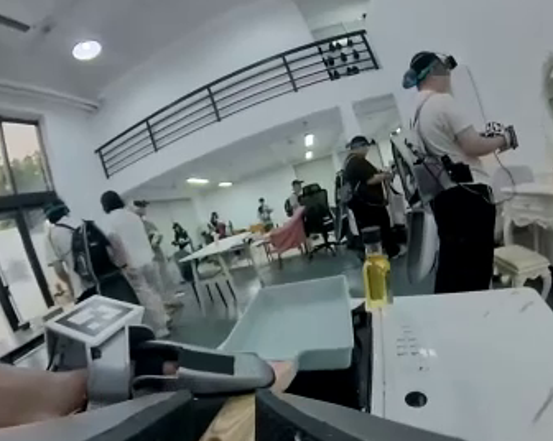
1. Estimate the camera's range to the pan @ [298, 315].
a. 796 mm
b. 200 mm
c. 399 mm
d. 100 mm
c
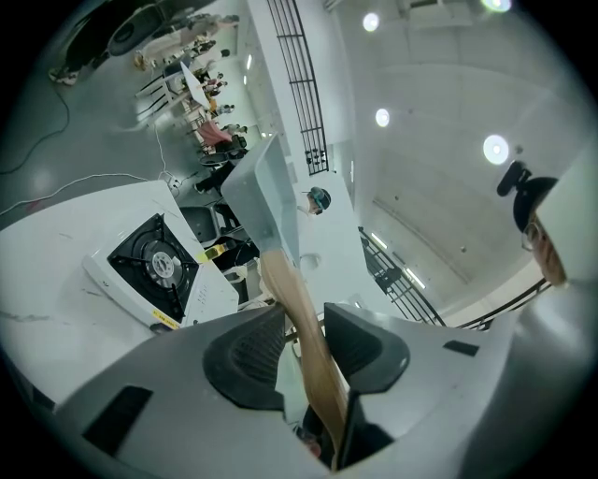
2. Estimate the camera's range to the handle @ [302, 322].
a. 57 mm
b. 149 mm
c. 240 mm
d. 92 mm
d
